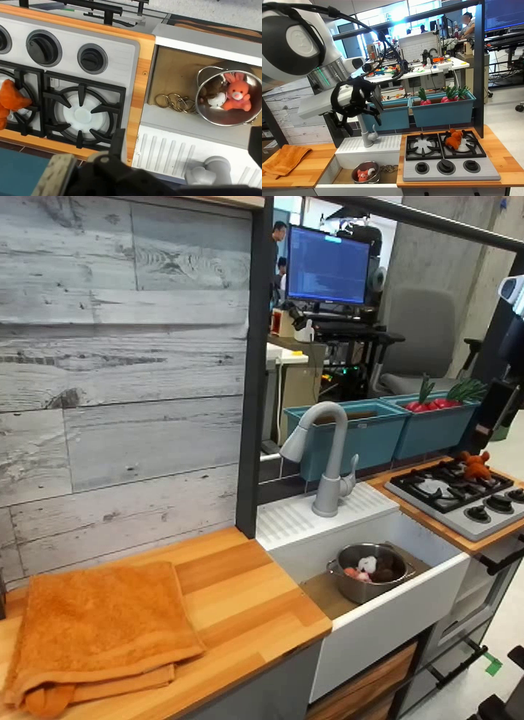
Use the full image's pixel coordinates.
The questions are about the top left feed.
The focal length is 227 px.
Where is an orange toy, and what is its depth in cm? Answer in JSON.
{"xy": [12, 98], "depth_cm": 35.6}
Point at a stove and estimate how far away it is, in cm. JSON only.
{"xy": [122, 58], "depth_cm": 34.6}
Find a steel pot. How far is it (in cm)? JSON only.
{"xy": [258, 95], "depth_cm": 40.6}
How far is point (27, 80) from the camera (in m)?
0.380
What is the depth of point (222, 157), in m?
0.425
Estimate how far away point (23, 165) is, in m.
0.398
